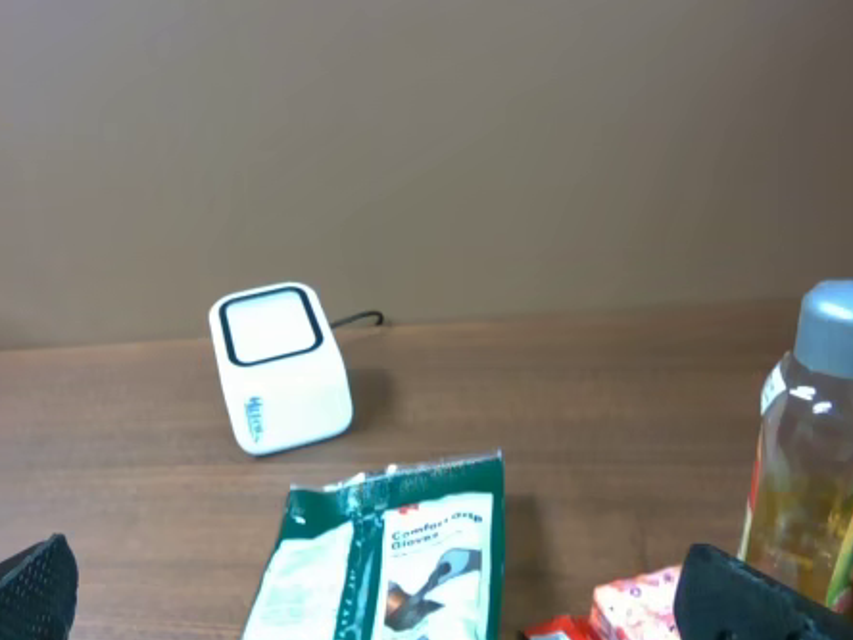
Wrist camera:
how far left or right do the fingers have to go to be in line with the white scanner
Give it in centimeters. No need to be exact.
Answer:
8 centimetres left.
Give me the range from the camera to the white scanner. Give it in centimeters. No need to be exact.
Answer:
48 centimetres.
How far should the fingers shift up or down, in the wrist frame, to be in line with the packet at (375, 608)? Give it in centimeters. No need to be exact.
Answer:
16 centimetres down.
